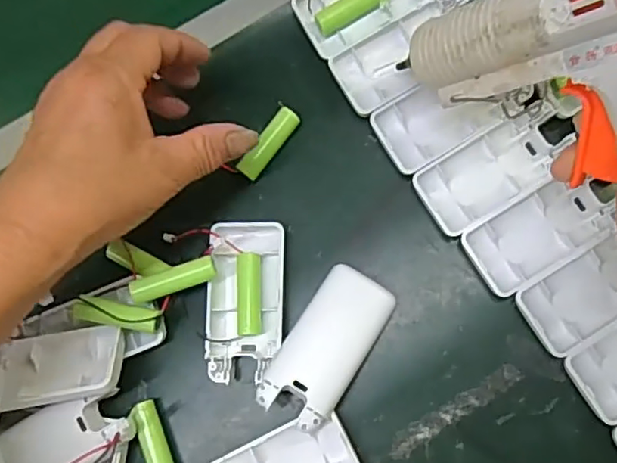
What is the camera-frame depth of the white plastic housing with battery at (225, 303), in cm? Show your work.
Edges: (234, 221), (230, 383)
Real size across the line of sight ~ 9.8 cm
Apparent size = sqrt((234 - 230)**2 + (383 - 221)**2) = 162 px
Focal length ~ 590 px
Distance = focal length * real size / apparent size = 590 * 9.8 / 162 = 35.7 cm
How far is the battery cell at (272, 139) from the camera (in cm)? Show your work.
Edges: (294, 111), (243, 175)
Real size across the line of sight ~ 5.1 cm
Apparent size = sqrt((294 - 243)**2 + (175 - 111)**2) = 82 px
Distance = focal length * real size / apparent size = 590 * 5.1 / 82 = 36.7 cm
